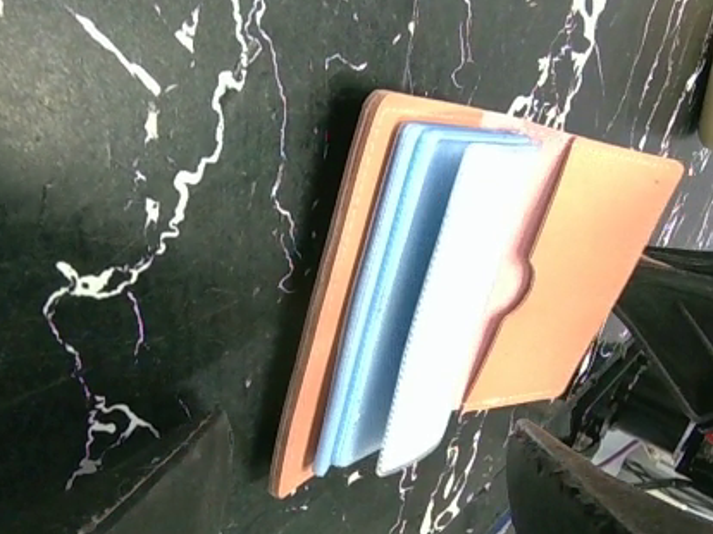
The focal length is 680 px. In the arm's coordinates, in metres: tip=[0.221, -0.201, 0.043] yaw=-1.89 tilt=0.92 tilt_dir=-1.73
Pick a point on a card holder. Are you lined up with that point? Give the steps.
Card holder: at (491, 195)
Spot straight below the gripper: (285, 383)
Offset right in the image ≈ 0.066 m
Offset up in the image ≈ 0.025 m
Image right, in the arm's axes = (cos(yaw), sin(yaw)) = (cos(-1.89), sin(-1.89)) = (-0.314, -0.949)
Image up, in the arm's axes = (-sin(yaw), cos(yaw)) = (0.949, -0.314)
Move = offset right × image right + offset up × image up = 0.066 × (-0.314, -0.949) + 0.025 × (0.949, -0.314) = (0.003, -0.070) m
New position = tip + move = (0.221, -0.201) + (0.003, -0.070) = (0.224, -0.271) m
Length of the move = √(0.003² + (-0.070)²) = 0.070 m
Lined up (within 0.02 m)? 0.070 ≥ 0.02, so no
